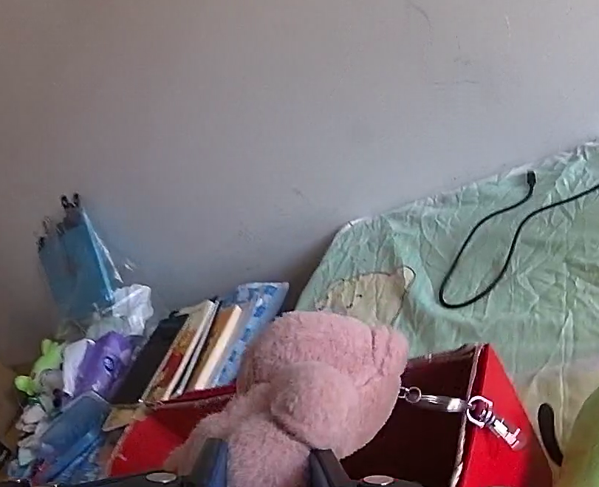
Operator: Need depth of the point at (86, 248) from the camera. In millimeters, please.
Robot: 942 mm
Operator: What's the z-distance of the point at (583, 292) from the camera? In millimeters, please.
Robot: 404 mm
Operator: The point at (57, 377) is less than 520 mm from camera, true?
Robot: no
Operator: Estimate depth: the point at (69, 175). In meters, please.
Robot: 0.933 m
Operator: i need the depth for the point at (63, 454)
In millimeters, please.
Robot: 726 mm
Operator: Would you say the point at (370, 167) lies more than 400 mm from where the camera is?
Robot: yes
